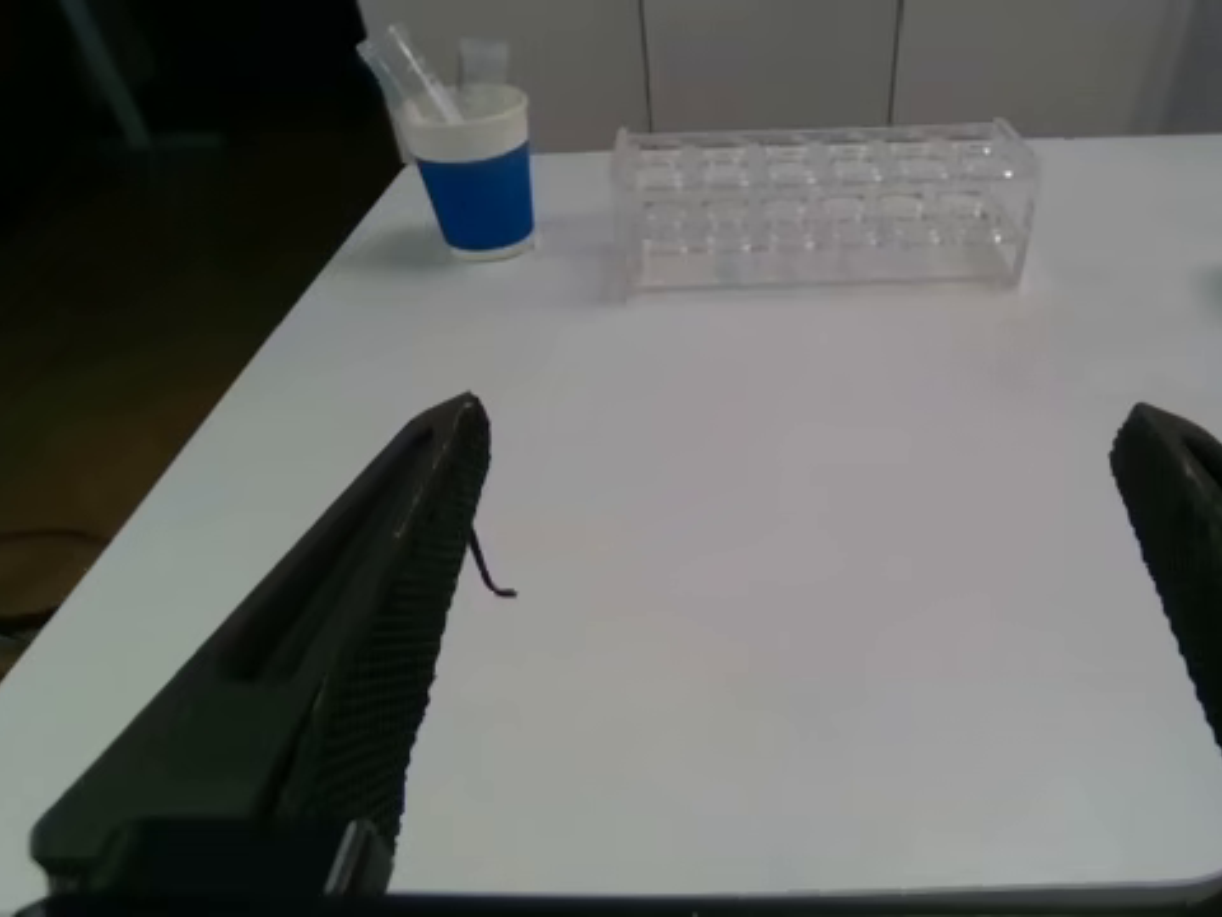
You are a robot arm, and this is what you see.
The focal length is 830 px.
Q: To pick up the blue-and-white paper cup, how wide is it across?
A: 6.2 cm
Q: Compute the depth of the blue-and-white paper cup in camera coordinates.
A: 48.2 cm
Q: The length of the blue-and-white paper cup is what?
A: 10.3 cm
